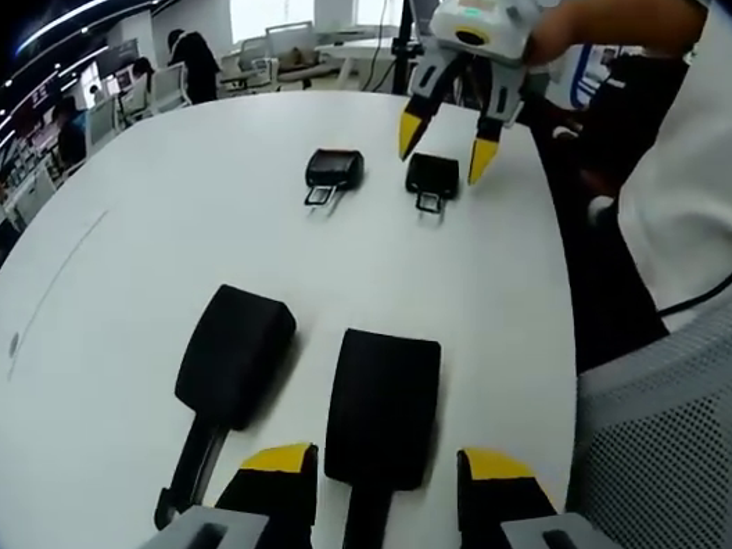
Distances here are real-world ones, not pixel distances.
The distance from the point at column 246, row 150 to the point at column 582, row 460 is 18.1 in.
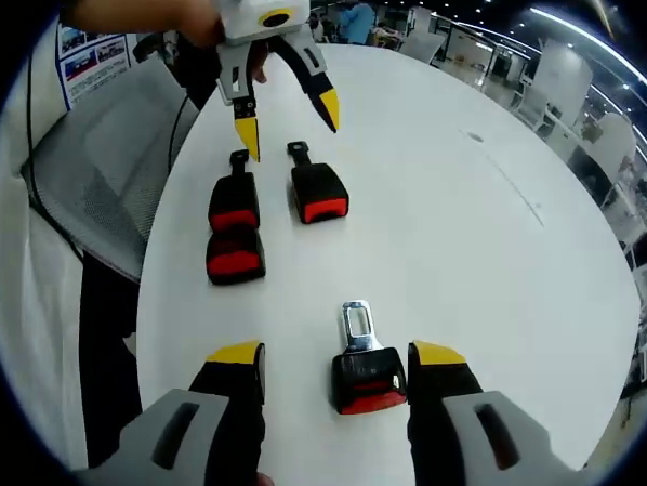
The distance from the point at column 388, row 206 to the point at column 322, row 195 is 3.6 in.
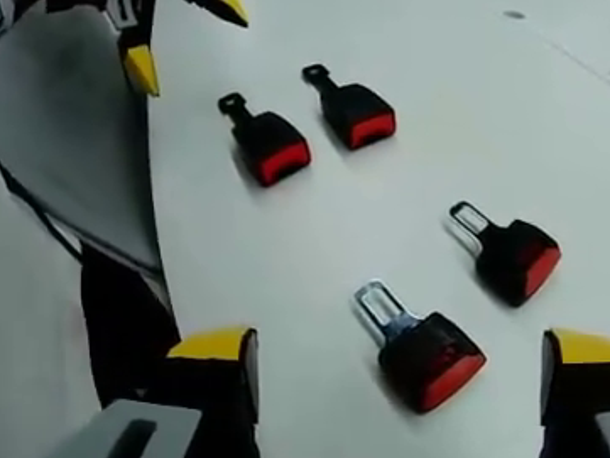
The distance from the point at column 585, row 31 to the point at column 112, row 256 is 32.4 in.
